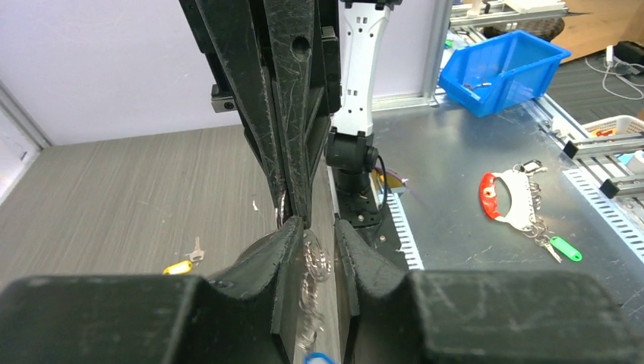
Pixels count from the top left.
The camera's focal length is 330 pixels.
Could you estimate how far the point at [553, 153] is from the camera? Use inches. It's 27.0 in away.
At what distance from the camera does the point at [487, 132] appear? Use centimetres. Estimated at 74.9 cm.
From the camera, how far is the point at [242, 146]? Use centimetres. It's roughly 78.2 cm from the lens.
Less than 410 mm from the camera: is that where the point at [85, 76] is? No
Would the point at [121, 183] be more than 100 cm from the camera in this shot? No
